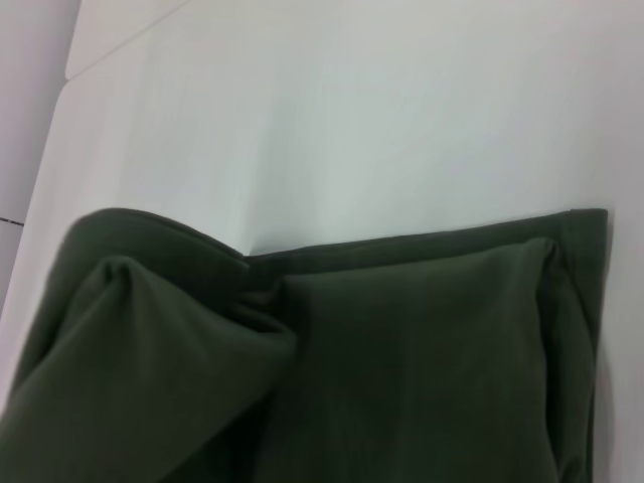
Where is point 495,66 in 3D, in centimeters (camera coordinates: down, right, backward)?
(-8.8, 8.3, -30.5)

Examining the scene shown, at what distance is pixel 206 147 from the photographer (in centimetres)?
50.6

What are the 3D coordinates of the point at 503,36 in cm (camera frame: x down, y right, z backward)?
(-10.3, 8.7, -30.6)

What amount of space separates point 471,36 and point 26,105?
2.548ft

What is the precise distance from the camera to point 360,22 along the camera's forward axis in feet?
1.297

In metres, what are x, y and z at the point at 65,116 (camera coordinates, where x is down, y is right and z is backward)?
(-0.171, -0.349, -0.821)

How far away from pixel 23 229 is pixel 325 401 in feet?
2.449

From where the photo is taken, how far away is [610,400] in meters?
0.226

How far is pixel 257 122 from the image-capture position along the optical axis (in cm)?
45.7

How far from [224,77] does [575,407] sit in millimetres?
391

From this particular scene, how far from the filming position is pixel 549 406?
9.41 inches

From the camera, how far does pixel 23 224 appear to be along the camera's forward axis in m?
0.909

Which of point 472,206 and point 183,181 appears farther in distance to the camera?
point 183,181

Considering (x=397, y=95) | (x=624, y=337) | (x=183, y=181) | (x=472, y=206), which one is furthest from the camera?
(x=183, y=181)

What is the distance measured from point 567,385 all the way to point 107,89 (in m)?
0.650

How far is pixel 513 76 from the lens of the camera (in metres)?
0.295

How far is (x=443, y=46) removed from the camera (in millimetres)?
335

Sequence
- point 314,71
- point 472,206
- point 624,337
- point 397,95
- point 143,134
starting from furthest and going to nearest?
point 143,134 > point 314,71 > point 397,95 > point 472,206 > point 624,337

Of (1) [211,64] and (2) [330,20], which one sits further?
(1) [211,64]

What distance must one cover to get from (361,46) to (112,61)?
456 millimetres

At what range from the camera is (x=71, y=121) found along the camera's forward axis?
797mm

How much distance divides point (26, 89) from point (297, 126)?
0.650 metres
